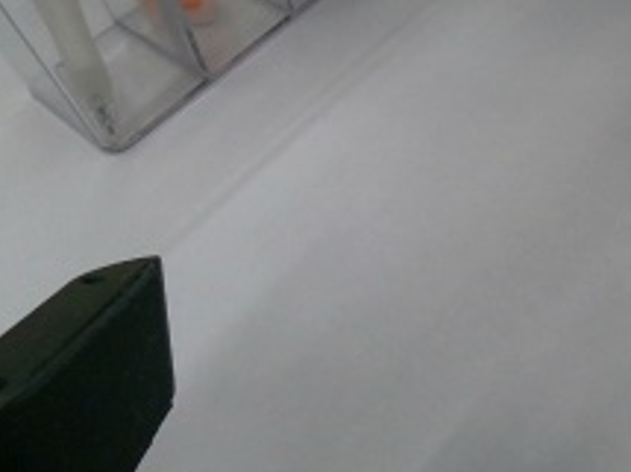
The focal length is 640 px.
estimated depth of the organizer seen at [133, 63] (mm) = 209
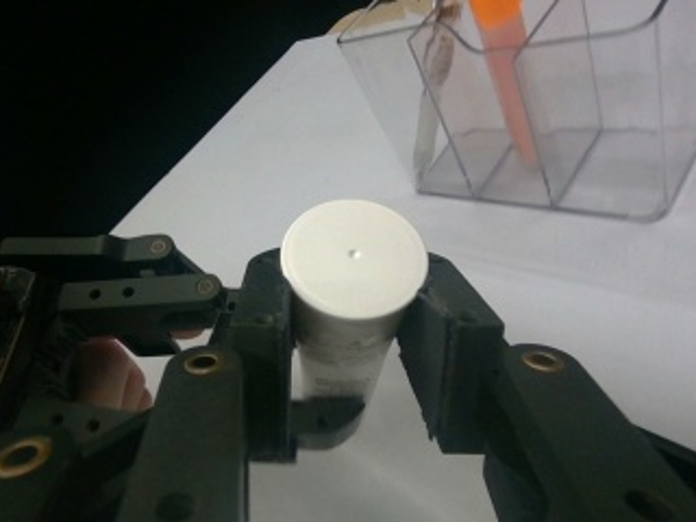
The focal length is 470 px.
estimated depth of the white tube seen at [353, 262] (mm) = 88
